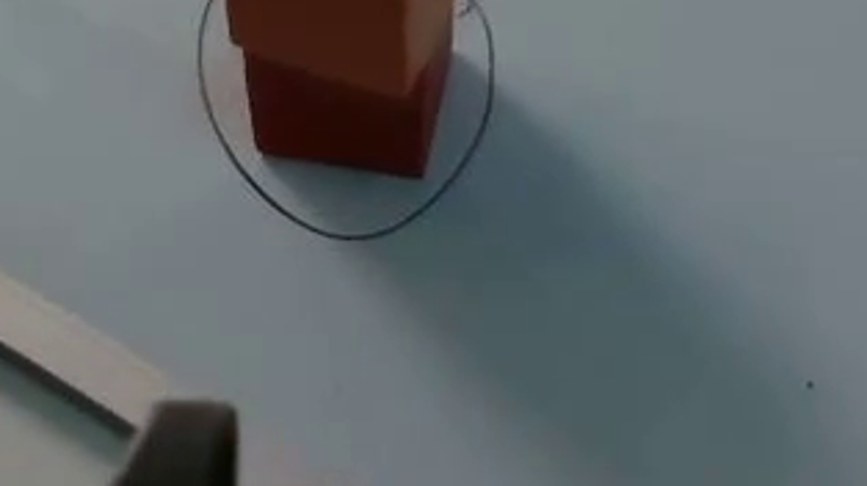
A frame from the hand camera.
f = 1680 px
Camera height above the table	38.1 cm.
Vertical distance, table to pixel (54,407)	0.0 cm.
